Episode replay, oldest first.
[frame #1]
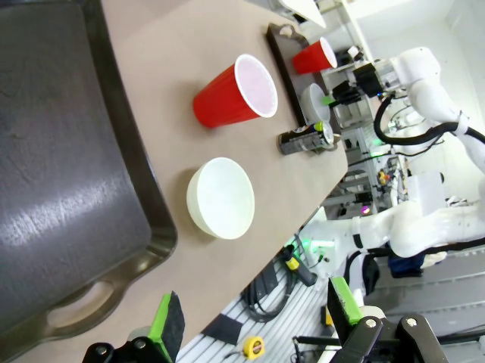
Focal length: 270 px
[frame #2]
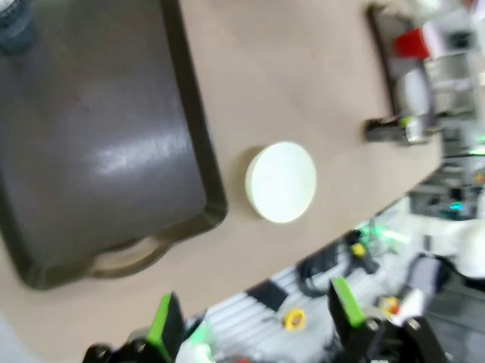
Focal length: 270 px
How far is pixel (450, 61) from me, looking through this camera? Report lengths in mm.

Somewhere near 2038 millimetres.

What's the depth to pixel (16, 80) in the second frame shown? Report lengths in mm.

223 millimetres or so.

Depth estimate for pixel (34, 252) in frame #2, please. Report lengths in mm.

Roughly 255 millimetres from the viewpoint.

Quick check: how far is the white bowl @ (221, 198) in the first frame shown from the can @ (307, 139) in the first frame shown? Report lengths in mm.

About 262 millimetres.

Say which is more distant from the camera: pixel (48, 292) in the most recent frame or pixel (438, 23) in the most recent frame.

Pixel (438, 23) in the most recent frame, by depth.

